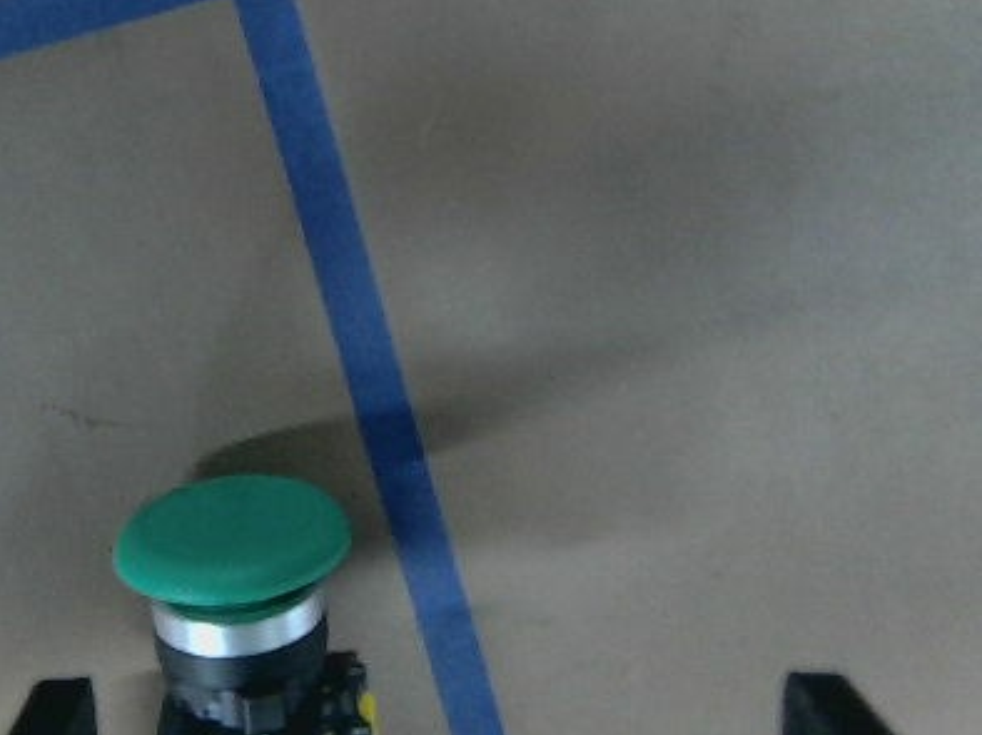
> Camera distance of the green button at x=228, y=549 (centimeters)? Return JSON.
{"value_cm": 18.5}
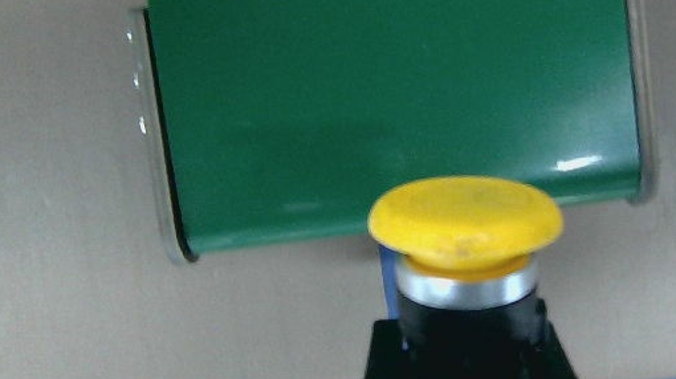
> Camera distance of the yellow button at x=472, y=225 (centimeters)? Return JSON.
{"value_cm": 12.7}
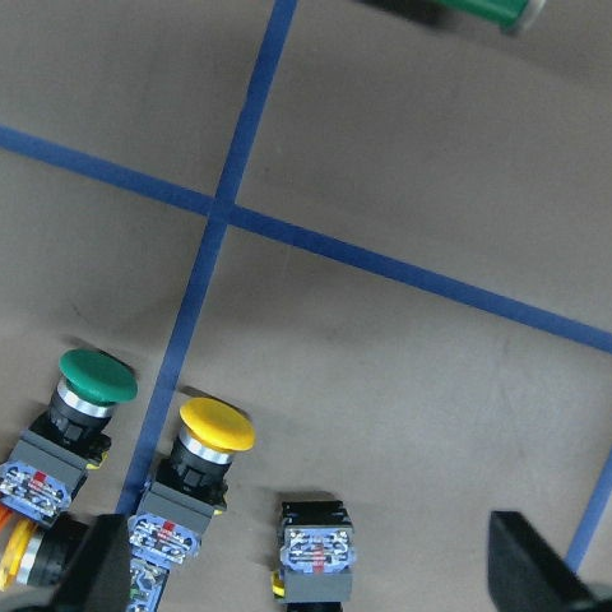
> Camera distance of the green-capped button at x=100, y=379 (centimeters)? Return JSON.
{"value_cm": 26.8}
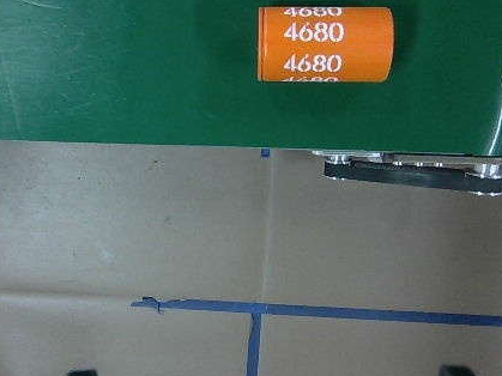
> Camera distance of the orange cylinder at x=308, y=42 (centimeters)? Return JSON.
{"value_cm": 33.7}
